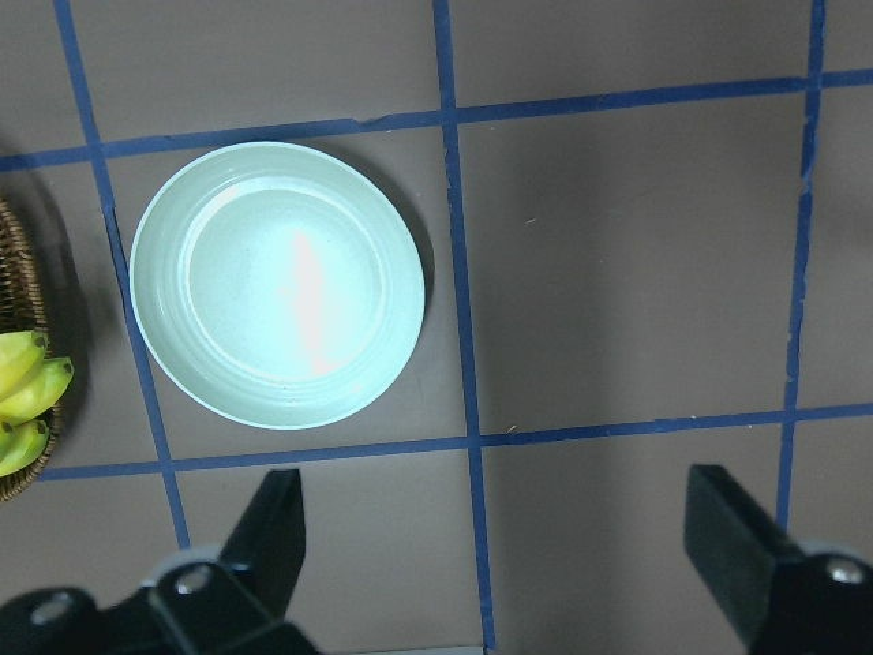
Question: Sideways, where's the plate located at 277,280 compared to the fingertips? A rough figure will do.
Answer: left 14 centimetres

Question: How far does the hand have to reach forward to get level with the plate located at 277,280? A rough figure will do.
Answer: 29 centimetres

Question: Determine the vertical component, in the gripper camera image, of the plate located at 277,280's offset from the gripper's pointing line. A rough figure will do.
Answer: up 1 centimetre

